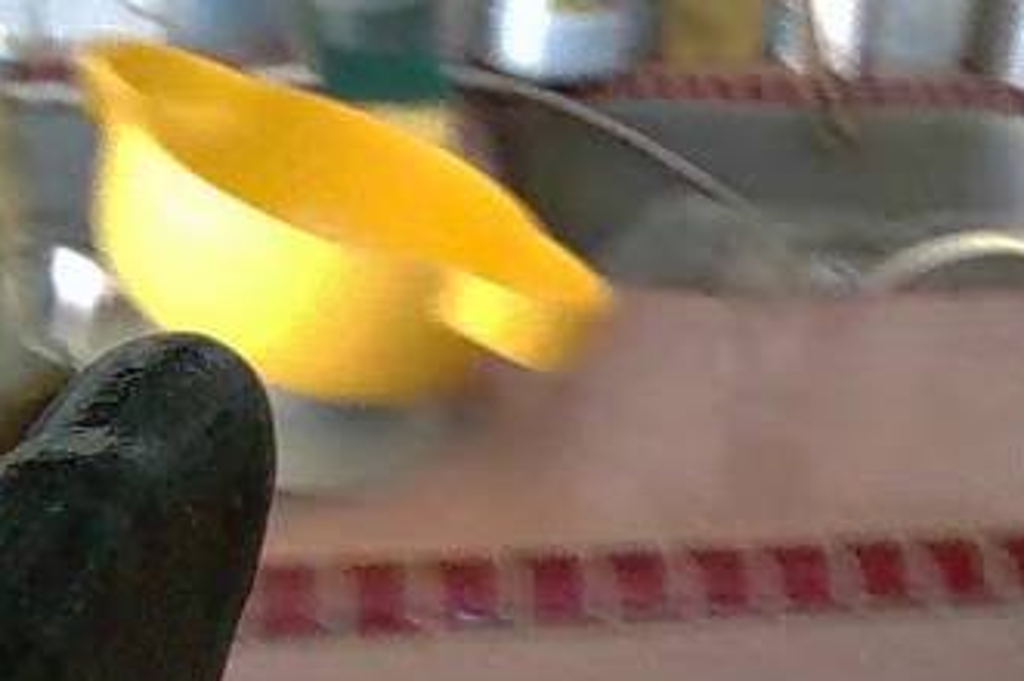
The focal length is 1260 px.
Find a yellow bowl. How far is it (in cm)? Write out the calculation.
Location: (270, 221)
Endpoints: (100, 151), (570, 360)
Apparent span = sqrt((570 - 100)**2 + (360 - 151)**2) = 514 px
Physical span ~ 11.8 cm
Distance from the camera = focal length * physical span / apparent span = 1260 * 11.8 / 514 = 28.9 cm
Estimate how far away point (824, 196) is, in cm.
77.1
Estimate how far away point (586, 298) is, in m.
0.296
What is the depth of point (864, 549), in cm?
29.6
